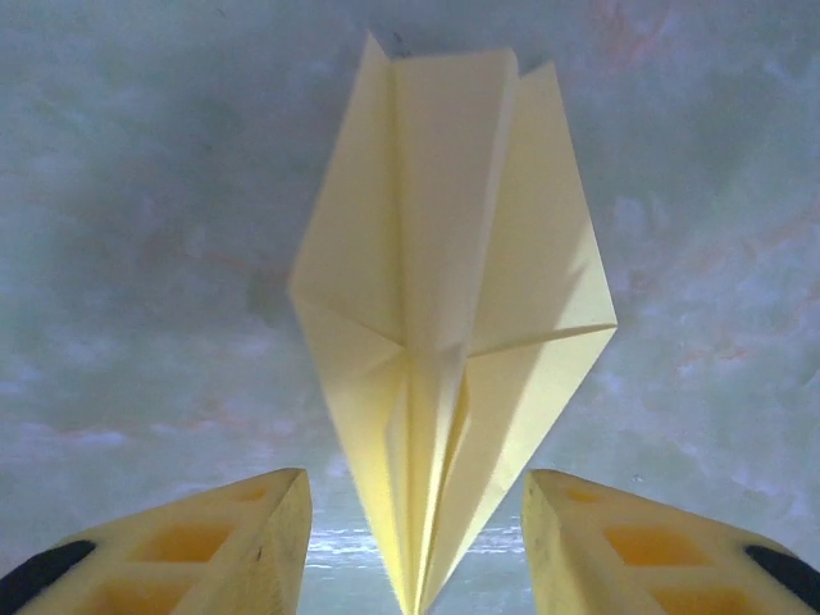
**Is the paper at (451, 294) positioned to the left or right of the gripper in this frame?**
right

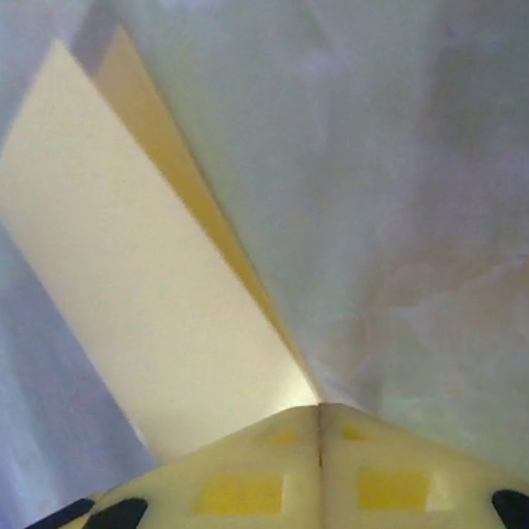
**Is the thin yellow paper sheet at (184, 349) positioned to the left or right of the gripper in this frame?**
left

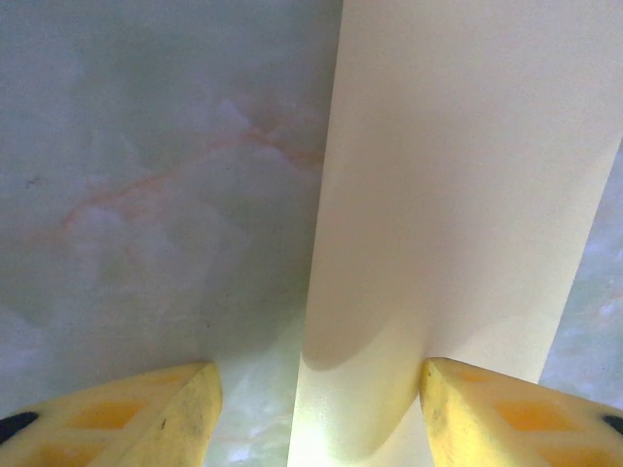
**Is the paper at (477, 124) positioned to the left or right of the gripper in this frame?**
right

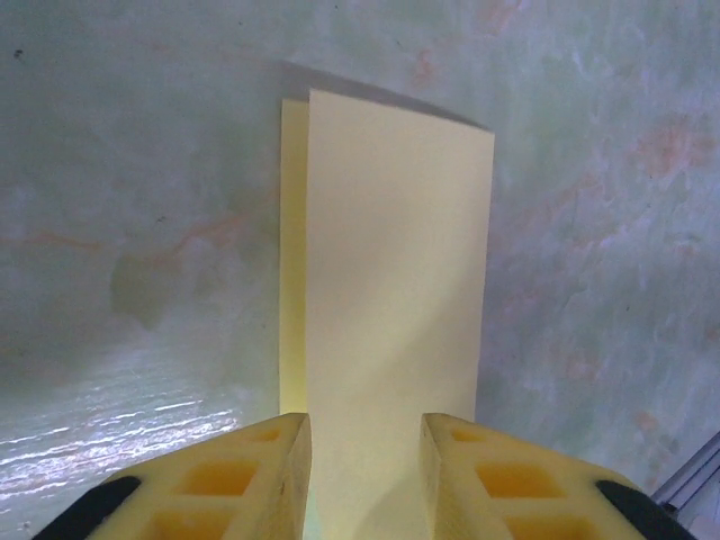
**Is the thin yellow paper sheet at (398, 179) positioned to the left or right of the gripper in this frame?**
right

